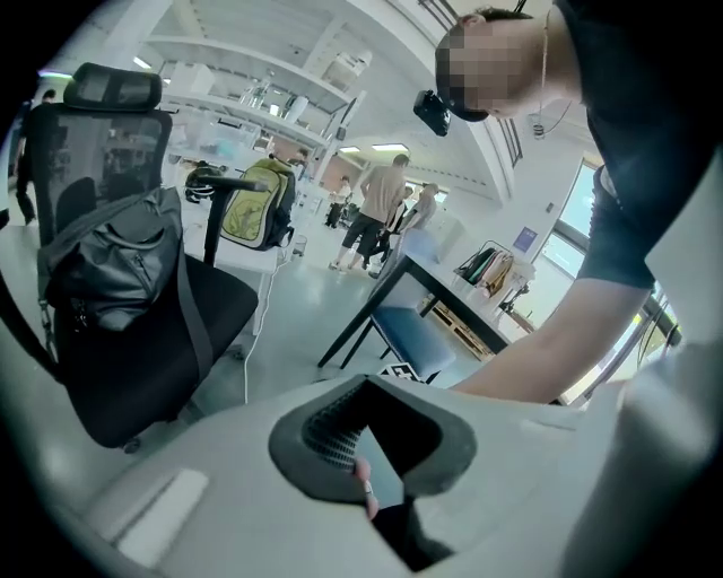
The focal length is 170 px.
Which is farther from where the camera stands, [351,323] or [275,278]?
[275,278]

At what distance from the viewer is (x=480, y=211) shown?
2.95m

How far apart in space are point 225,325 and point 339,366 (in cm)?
71.4

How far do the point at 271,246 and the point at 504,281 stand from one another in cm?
341.9

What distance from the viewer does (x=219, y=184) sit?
1.015 feet

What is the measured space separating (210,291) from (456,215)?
4290 mm

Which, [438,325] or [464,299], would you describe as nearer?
[464,299]

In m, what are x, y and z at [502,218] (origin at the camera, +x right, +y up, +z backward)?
(2.703, 1.412, -2.617)

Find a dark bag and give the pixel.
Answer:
(112, 272)

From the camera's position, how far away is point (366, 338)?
1.23 metres

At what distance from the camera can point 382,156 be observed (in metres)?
4.02

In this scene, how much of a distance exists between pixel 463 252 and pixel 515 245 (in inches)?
40.80

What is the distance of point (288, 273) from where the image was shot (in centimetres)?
143.3

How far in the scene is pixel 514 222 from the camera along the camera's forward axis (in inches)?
95.99

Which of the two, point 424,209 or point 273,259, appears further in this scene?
point 424,209

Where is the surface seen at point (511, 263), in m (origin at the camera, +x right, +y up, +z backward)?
(2.475, 0.459, -2.299)

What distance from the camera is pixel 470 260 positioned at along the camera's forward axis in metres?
2.85

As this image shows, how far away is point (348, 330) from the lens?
0.74m
